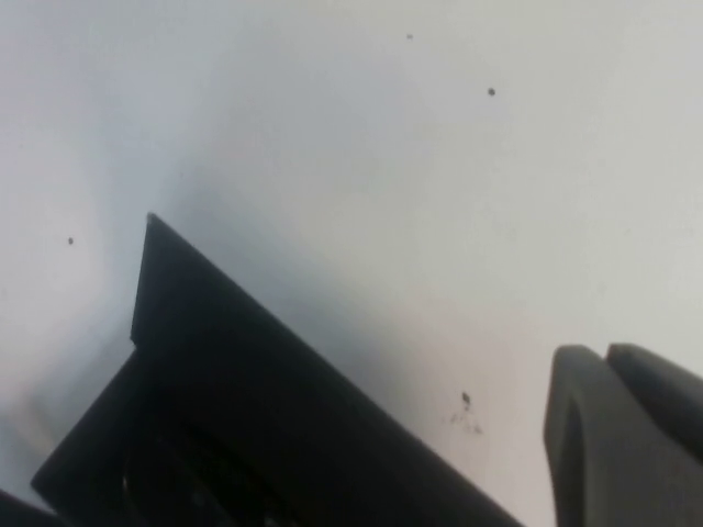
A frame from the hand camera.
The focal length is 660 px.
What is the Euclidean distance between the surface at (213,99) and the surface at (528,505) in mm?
Around 219 mm.

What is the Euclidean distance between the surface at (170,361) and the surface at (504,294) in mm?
Around 135 mm.

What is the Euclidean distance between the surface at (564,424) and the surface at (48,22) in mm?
Around 322 mm.

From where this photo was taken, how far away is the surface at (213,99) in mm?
Around 306 mm.

